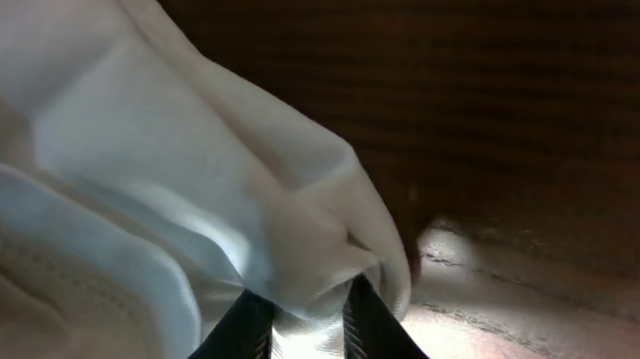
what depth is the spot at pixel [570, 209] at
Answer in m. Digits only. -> 0.067
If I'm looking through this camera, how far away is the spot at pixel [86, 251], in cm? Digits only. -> 11.4
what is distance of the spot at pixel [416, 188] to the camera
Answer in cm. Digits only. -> 7.8
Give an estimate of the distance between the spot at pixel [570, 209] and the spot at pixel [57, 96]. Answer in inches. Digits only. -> 4.5
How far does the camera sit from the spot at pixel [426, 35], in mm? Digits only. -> 64
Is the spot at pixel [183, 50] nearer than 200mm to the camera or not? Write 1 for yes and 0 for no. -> 1
